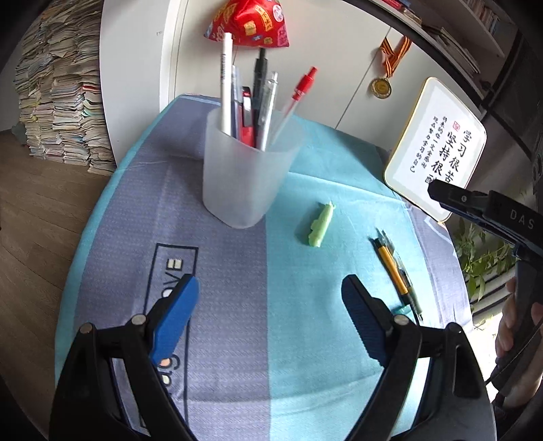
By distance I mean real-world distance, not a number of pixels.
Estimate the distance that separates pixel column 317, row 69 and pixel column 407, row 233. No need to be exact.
about 0.47 metres
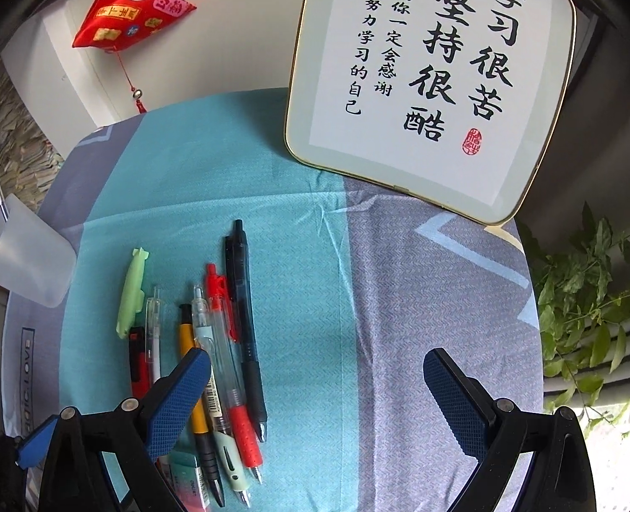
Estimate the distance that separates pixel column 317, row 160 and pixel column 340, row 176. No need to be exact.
about 0.02 metres
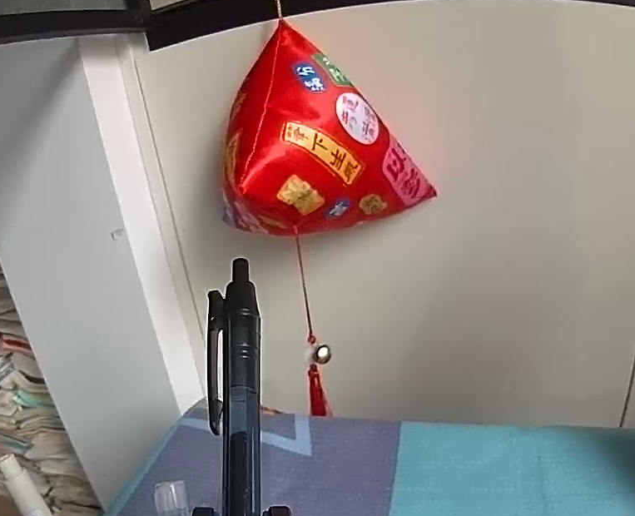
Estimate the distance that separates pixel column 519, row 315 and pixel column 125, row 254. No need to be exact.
about 0.43 metres
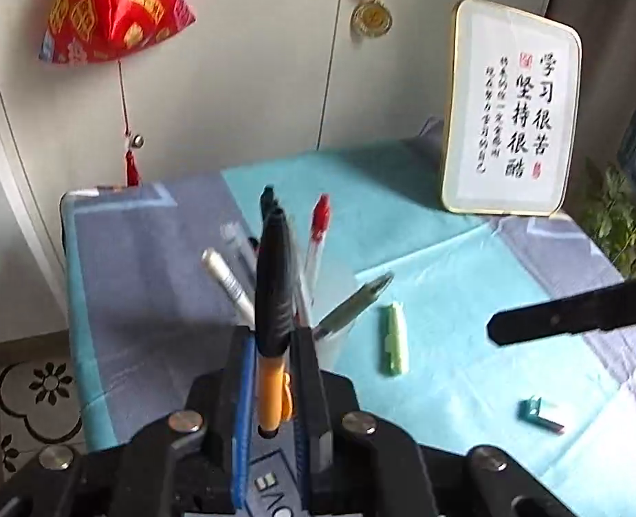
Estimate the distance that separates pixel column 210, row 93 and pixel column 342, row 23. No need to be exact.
about 0.24 metres
